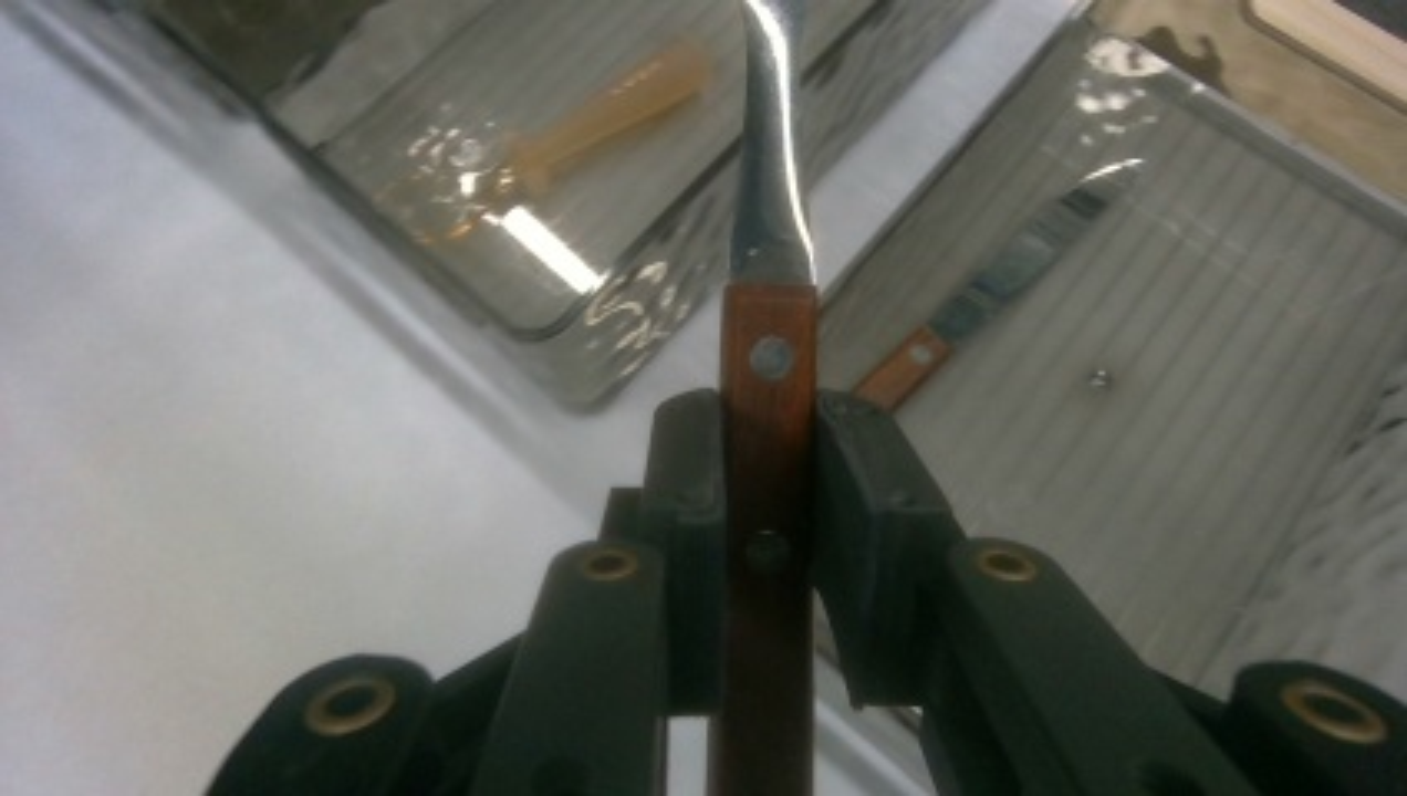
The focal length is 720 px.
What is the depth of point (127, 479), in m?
0.233
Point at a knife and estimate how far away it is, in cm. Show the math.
Location: (758, 731)
Edges: (720, 396), (809, 399)
Size in pixels = √((809 − 720)² + (399 − 396)²) = 89 px
True size ≈ 1.1 cm
Distance from the camera = focal length × true size ÷ size in pixels = 720 × 1.1 ÷ 89 = 8.9 cm
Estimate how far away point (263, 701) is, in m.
0.214
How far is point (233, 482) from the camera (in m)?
0.233
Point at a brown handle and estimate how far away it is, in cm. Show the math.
Location: (665, 77)
Edges: (517, 174), (705, 54)
Size in pixels = √((705 − 517)² + (174 − 54)²) = 223 px
True size ≈ 8.0 cm
Distance from the camera = focal length × true size ÷ size in pixels = 720 × 8.0 ÷ 223 = 25.8 cm
